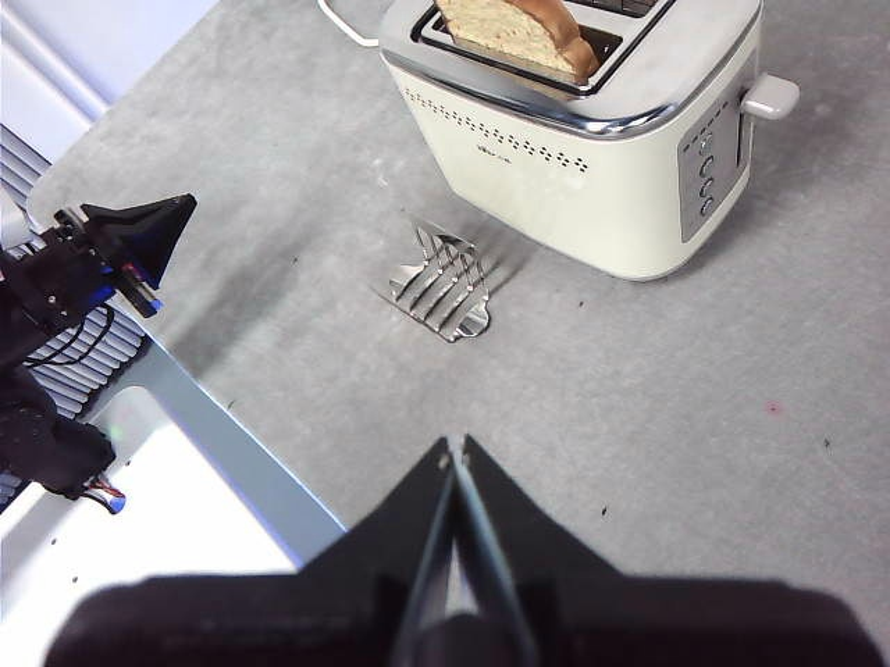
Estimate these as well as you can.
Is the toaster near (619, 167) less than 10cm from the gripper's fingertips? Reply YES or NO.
NO.

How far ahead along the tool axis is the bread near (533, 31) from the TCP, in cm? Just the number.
29.0

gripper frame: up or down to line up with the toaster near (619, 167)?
up

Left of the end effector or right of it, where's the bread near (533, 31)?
right

